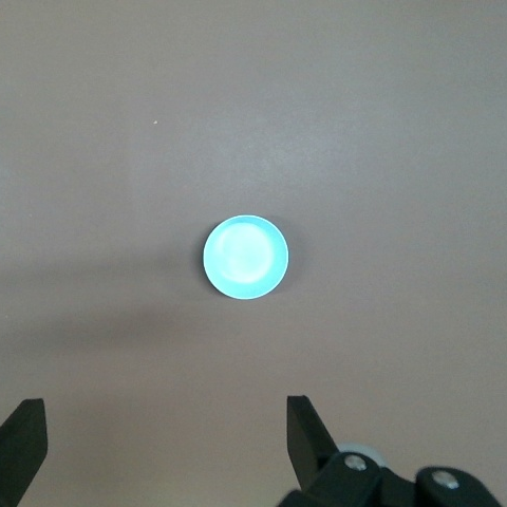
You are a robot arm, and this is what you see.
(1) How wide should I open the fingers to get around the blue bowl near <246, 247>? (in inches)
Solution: Something like 4.8 in.
